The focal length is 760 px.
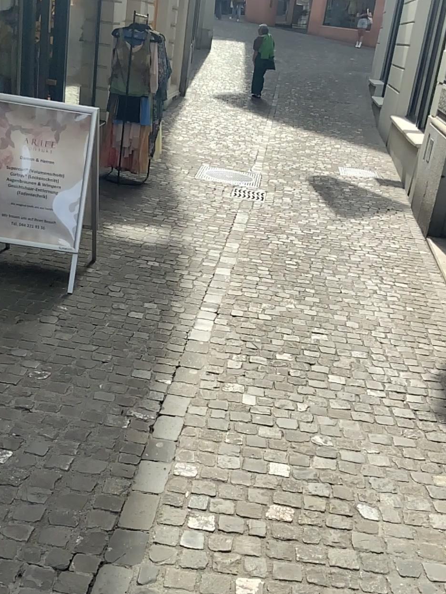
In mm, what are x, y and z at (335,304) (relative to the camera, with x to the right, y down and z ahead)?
(739, 53, 4968)

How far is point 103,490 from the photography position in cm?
273

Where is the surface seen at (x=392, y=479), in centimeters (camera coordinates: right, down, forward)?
(69, 74, 305)

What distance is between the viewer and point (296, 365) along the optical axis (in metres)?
4.06

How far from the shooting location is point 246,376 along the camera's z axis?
3.87 meters

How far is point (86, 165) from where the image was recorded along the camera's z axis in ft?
15.7

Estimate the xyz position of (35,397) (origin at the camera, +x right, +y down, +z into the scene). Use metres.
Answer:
(-0.82, 0.44, 3.31)

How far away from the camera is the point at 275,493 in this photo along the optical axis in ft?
9.38

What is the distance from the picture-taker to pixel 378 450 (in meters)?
3.26

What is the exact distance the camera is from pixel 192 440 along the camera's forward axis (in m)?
3.18

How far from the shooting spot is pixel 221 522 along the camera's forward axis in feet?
8.68

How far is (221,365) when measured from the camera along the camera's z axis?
13.0 ft
